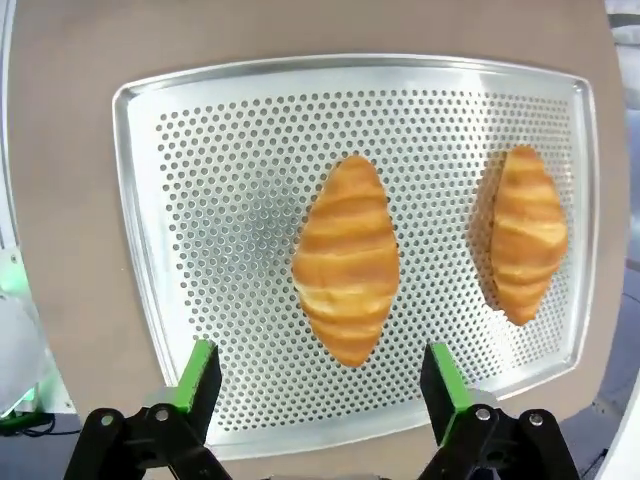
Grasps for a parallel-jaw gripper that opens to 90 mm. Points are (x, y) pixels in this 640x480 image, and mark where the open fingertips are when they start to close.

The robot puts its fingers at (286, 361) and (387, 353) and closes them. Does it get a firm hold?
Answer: No

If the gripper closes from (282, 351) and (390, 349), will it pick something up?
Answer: No

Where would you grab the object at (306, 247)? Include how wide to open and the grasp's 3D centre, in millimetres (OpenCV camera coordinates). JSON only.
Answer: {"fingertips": [[277, 269], [402, 262]], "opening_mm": 87, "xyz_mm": [14, 13, 243]}

